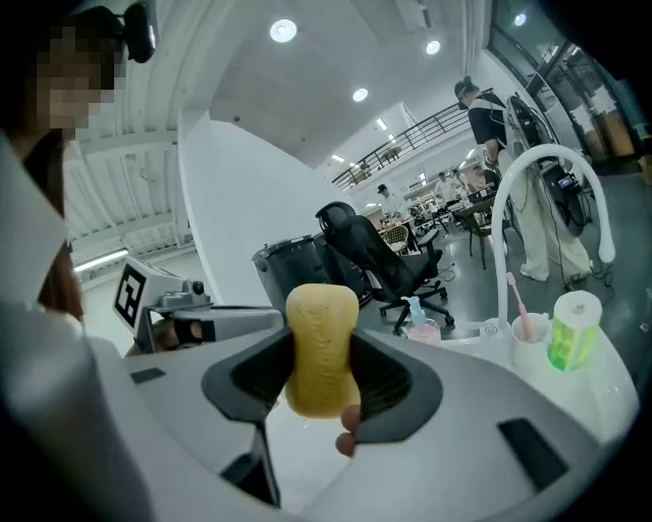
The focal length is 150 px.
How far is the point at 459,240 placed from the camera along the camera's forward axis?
233.3 centimetres

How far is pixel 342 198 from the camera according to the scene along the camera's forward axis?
11.753 feet

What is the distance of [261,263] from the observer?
3.997 feet

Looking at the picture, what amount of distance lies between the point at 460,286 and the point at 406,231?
3.216 ft

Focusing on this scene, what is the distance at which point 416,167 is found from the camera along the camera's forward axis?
4430 mm

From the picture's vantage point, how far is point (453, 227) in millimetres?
3402

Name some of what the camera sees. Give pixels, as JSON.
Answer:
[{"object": "toothbrush", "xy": [526, 323]}]

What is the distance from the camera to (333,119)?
444.0cm

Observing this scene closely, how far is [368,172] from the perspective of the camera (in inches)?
215.86

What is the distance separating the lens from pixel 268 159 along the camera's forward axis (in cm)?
226.7

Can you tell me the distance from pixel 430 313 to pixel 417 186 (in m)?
5.354

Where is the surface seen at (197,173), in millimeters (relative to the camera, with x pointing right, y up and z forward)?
(-781, 509, 712)

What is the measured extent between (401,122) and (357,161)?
2.347 metres

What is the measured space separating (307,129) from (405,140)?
3.613 m

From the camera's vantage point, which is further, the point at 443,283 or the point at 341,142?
the point at 341,142

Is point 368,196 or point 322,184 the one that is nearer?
point 322,184

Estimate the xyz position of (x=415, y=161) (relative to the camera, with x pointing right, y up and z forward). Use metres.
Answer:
(3.072, 3.245, 4.307)

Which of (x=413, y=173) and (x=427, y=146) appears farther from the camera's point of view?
(x=413, y=173)
